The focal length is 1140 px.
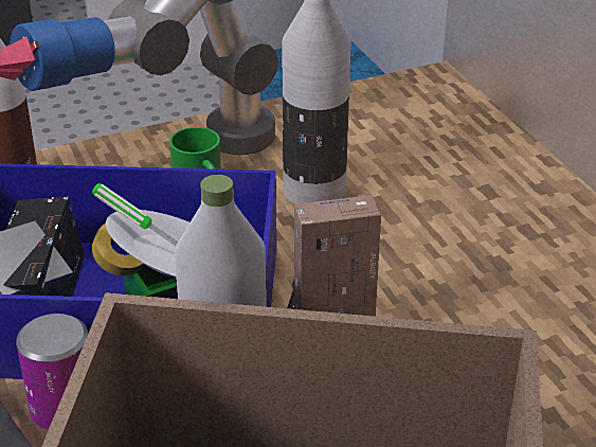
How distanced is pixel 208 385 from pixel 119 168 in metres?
0.410

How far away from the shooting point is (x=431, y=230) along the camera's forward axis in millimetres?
1524

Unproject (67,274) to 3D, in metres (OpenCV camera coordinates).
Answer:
(-0.266, 0.059, 1.315)

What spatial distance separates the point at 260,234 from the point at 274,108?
1.184 ft

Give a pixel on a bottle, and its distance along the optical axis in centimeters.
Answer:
(315, 100), 146.4 centimeters

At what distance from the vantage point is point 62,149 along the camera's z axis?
168.3cm

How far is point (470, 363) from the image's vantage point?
1.051 m

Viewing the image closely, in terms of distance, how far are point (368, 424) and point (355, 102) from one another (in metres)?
0.784

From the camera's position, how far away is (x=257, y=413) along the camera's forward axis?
1.125 metres

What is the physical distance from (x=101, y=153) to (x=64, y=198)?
281 millimetres

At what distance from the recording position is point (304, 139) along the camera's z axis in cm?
150.2

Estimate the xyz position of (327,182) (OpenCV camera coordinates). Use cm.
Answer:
(4.0, -5.5, 154.4)

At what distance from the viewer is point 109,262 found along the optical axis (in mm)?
1330

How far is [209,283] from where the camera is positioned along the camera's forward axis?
1075 millimetres

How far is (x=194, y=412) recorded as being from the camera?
1136 millimetres
